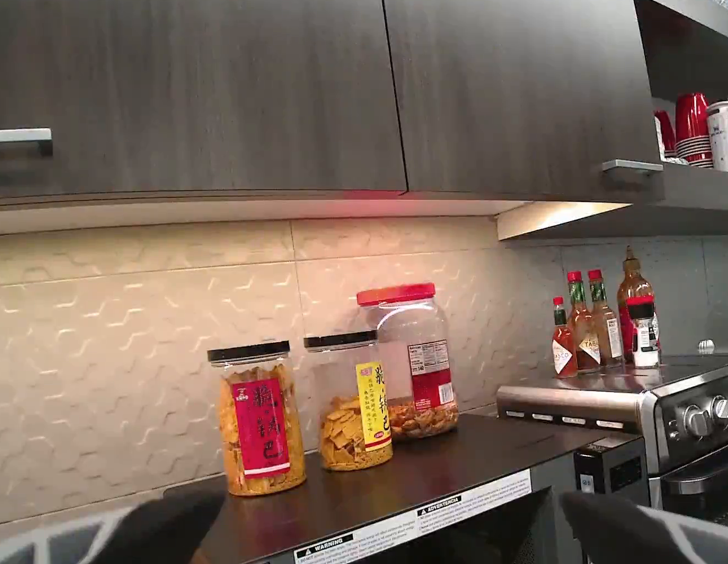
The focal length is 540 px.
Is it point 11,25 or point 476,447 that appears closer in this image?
point 11,25

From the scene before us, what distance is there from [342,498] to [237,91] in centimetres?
40.6

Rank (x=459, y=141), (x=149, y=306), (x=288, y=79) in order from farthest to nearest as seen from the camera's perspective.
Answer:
(x=149, y=306) > (x=459, y=141) > (x=288, y=79)

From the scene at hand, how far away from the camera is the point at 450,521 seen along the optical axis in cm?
50.2

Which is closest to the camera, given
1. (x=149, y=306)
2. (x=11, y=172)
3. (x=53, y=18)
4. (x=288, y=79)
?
(x=11, y=172)

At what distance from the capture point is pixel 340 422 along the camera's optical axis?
0.662 m

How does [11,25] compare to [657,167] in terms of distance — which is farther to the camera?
[657,167]

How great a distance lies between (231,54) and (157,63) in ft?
0.212

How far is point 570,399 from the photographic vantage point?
29.85 inches

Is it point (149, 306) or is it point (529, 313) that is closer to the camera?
point (149, 306)

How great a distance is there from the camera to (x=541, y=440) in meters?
0.662

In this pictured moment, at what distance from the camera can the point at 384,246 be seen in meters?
0.934

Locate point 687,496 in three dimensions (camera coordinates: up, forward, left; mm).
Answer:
(-277, 635, -431)

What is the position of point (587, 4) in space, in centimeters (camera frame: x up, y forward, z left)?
(38.7, 71.9, -30.2)

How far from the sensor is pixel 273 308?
2.710ft

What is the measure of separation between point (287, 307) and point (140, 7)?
48.1 centimetres

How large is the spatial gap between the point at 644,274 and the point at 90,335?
121.7cm

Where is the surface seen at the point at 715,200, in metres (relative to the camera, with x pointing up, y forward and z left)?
(0.161, 0.919, -0.636)

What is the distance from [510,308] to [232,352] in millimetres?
632

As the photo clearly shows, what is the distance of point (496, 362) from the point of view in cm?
101.7

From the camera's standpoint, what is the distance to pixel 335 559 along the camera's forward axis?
441 mm

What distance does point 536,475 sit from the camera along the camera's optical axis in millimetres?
565

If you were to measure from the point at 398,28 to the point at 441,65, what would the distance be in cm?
5.9
